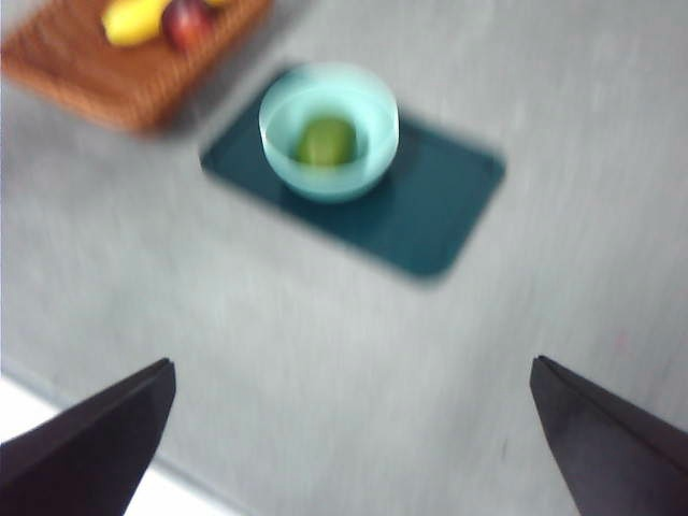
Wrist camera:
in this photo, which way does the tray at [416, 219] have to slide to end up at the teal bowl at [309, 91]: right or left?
left
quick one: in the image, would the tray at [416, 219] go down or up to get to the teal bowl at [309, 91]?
up
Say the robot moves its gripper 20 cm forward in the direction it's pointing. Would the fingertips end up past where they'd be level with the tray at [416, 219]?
nope
